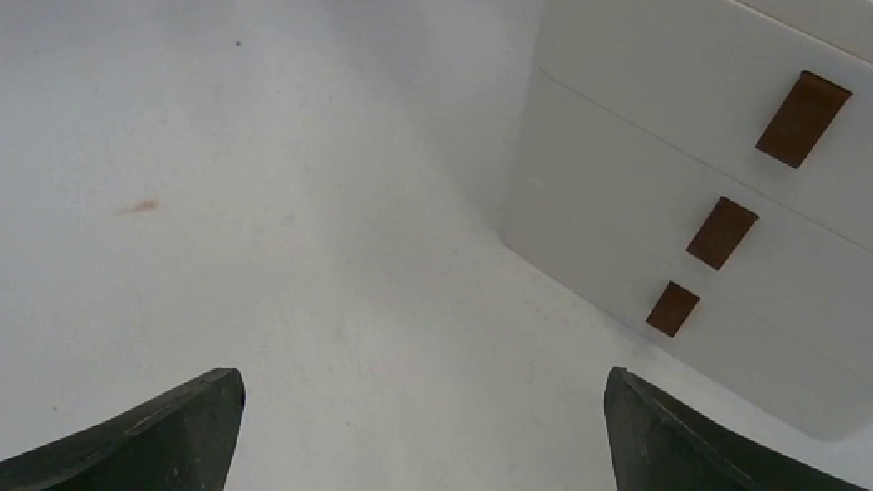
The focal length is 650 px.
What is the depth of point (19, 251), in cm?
43.6
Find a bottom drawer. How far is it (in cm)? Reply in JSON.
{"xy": [757, 362], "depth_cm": 38.2}
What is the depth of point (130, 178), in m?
0.475
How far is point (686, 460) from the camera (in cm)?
10.1
